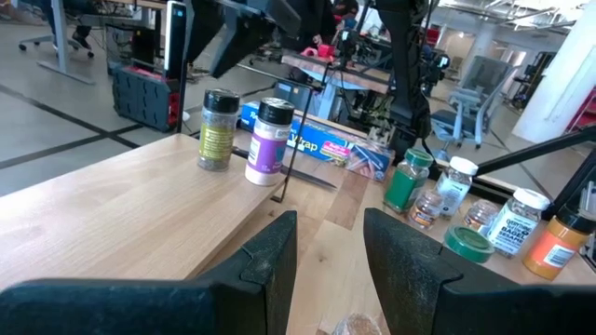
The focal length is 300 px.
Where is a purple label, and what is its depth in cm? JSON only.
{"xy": [267, 149], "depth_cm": 38.3}
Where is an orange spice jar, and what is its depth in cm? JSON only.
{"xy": [572, 224], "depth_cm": 42.4}
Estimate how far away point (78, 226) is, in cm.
26.9
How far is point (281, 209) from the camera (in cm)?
44.7
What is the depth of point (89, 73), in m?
3.058
